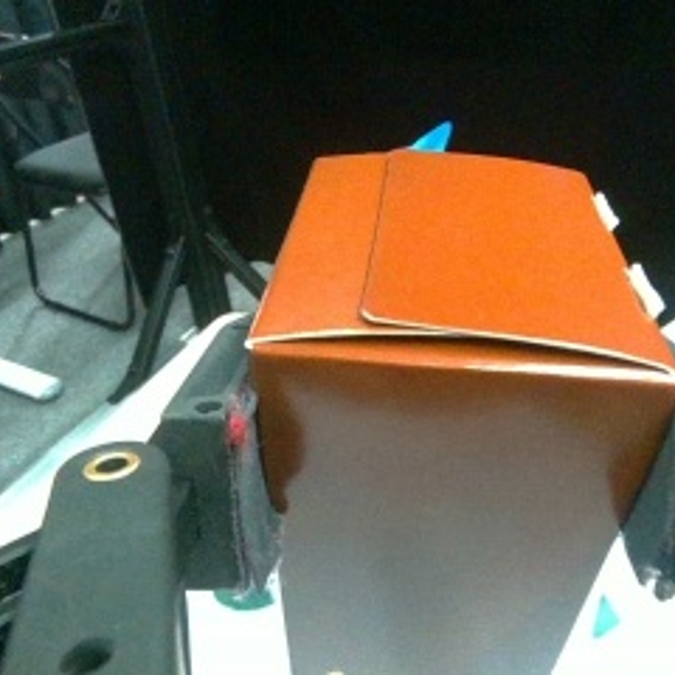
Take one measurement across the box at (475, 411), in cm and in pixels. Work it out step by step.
Physical span ≈ 5.4 cm
Edges: (261, 415), (674, 409)
Span in pixels = √((674 − 261)² + (415 − 409)²) = 413 px
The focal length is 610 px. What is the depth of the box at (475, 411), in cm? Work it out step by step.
Distance = focal length × physical span ÷ span in pixels = 610 × 5.4 ÷ 413 = 8.0 cm
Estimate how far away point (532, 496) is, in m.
0.086
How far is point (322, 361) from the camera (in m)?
0.077
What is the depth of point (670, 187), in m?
1.035
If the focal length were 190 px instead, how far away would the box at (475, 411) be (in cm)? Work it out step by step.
Distance = focal length × physical span ÷ span in pixels = 190 × 5.4 ÷ 413 = 2.5 cm
